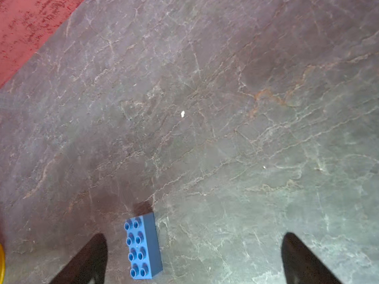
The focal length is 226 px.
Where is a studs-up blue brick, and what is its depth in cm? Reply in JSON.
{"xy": [143, 249], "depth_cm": 26.4}
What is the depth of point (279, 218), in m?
0.20
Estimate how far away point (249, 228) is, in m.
0.22
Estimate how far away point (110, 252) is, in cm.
32.1
